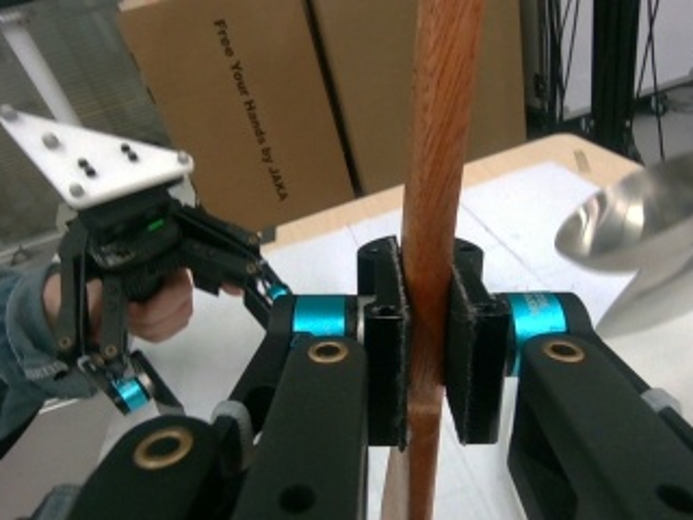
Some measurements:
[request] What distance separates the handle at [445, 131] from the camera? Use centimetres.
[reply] It's 7.8 centimetres away.
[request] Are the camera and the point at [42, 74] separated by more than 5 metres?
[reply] no
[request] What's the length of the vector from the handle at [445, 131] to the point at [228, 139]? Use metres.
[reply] roughly 1.920 metres
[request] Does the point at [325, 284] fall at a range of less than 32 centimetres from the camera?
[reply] no
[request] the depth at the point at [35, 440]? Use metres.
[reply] I'd say 1.508 metres.
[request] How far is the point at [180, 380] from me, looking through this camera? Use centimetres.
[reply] I'd estimate 40.8 centimetres.
